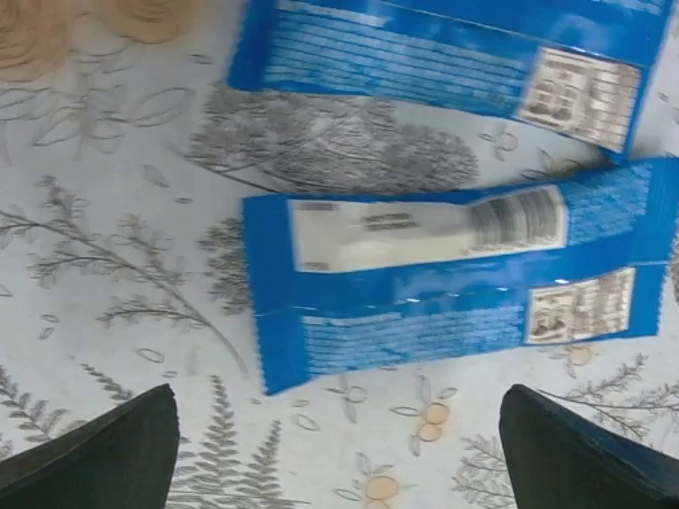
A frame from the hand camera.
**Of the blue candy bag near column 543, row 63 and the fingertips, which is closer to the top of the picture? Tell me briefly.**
The blue candy bag near column 543, row 63 is nearer the top of the picture than the fingertips.

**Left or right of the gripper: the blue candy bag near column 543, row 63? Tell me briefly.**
That's right.

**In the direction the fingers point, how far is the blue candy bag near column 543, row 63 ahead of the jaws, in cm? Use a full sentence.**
The blue candy bag near column 543, row 63 is 7.6 centimetres ahead.

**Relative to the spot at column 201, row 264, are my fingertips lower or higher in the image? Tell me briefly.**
The fingertips are lower in the image.

